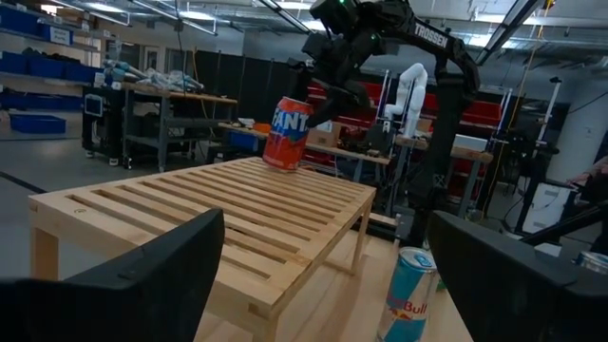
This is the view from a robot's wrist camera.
lateral move to align with the orange Fanta can = 1.7 inches left.
the orange Fanta can forward distance from tips along the gripper's axis = 16.3 inches.
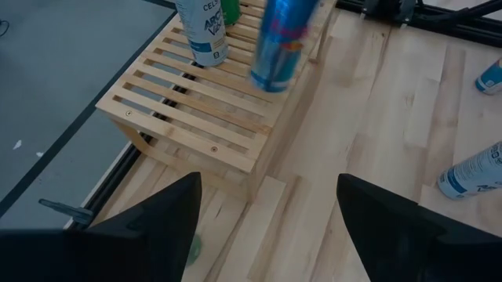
lateral move to align with the can = 0.6 inches right.
the can forward distance from tips along the gripper's axis = 6.8 inches.
